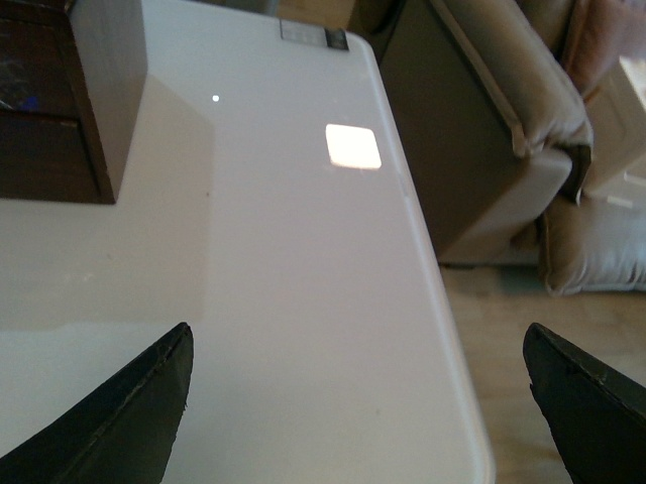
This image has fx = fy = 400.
* **sideways offset of the chest at pixel (102,91) from fingertips:** left by 205 mm
* **the chest at pixel (102,91) camera distance:** 354 mm
* **Up/down (gripper camera) from the tool axis to the chest at pixel (102,91):** up
